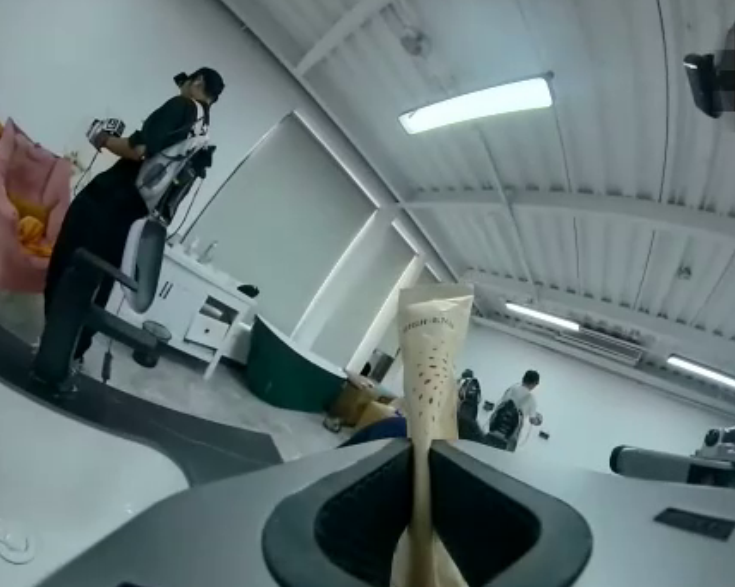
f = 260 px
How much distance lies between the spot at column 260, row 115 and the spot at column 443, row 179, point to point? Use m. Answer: 2.038
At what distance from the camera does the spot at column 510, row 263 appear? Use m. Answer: 3.220
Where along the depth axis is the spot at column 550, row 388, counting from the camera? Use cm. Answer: 349.6
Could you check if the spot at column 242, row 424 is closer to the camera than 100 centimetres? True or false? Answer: false
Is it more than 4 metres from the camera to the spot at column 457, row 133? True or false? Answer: false
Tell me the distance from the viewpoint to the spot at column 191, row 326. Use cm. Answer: 192.1
